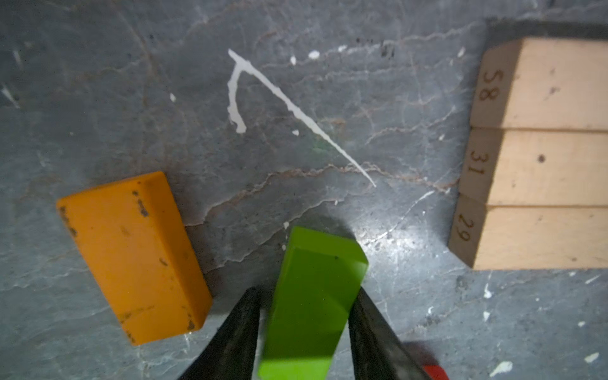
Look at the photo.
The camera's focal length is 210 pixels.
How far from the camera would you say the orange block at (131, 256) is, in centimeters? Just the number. 7.2
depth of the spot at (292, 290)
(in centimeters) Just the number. 7.8
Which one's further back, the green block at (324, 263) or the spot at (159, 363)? spot at (159, 363)
